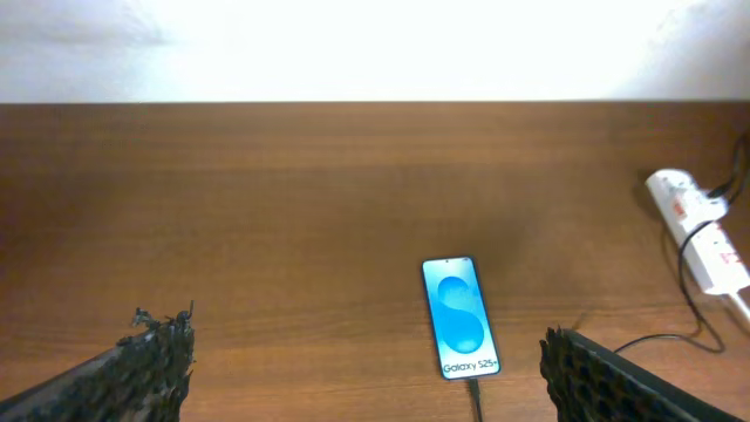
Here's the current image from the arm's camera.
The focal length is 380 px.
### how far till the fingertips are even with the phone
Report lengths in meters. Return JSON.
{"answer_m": 0.296}

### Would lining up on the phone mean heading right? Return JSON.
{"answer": true}

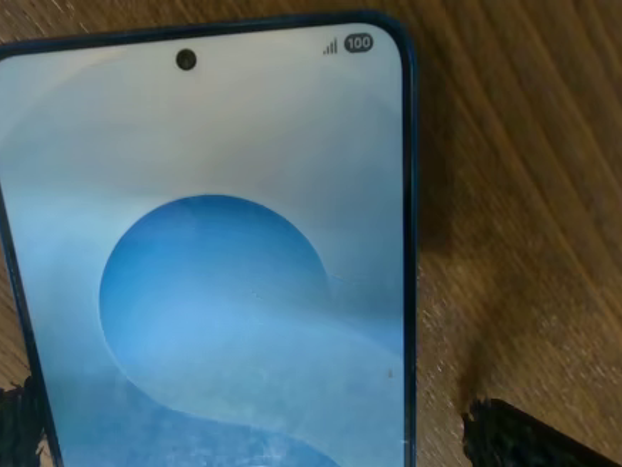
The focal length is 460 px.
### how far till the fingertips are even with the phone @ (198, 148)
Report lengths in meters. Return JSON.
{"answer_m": 0.012}

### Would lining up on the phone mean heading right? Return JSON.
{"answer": false}

